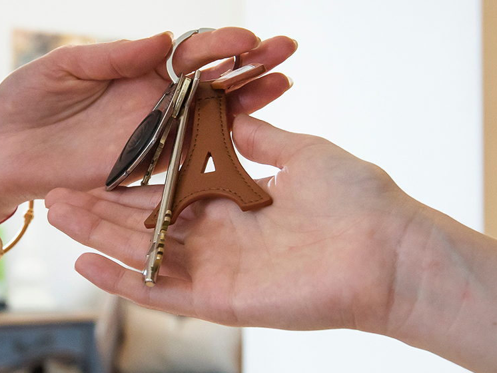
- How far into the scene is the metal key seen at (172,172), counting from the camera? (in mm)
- 326 millimetres
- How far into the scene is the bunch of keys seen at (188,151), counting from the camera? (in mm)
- 342 millimetres
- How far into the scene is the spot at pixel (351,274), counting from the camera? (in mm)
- 290 millimetres
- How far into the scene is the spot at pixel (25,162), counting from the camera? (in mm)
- 371 millimetres
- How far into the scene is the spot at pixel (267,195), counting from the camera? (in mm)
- 320 millimetres
